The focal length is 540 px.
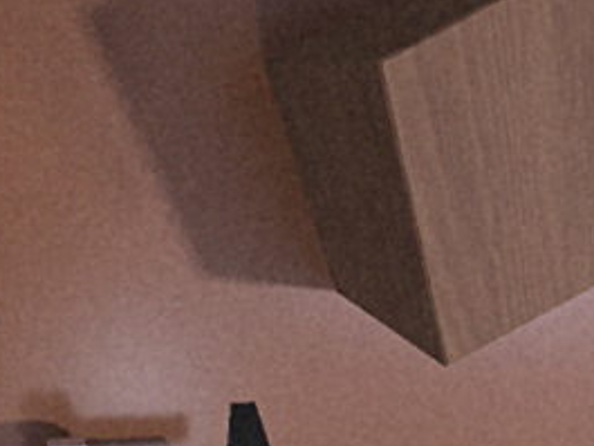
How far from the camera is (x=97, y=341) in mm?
161

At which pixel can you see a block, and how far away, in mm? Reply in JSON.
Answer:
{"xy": [478, 140], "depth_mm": 135}

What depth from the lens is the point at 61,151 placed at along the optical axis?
142 mm

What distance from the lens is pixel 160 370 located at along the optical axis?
174mm

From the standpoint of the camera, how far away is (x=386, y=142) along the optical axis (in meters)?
0.13

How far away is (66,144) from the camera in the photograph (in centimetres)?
14.2
